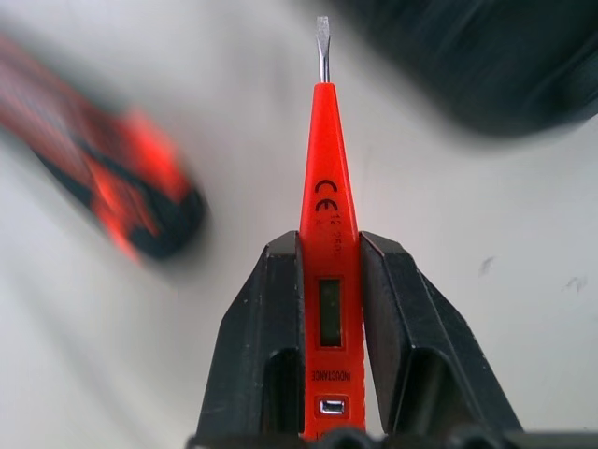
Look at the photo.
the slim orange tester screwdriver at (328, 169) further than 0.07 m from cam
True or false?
True.
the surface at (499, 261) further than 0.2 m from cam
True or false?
False.
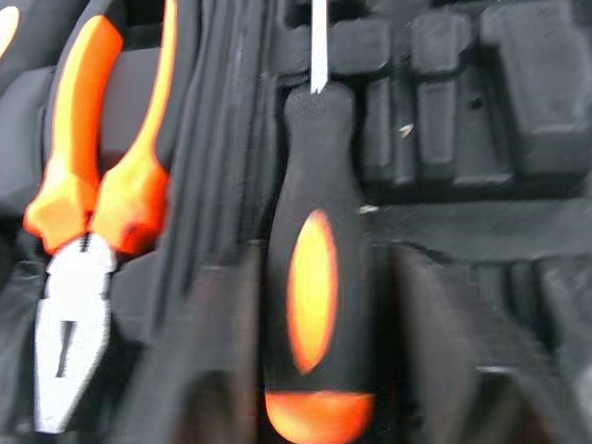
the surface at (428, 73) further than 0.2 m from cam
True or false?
False.
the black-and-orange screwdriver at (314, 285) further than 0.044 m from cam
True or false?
True.
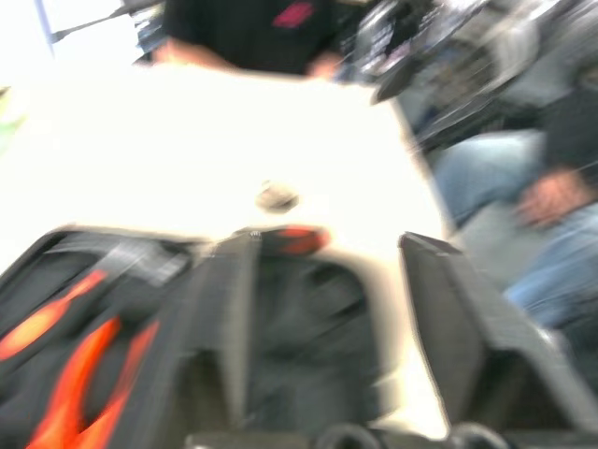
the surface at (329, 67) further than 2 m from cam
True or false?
False.
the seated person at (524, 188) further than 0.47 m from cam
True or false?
True.
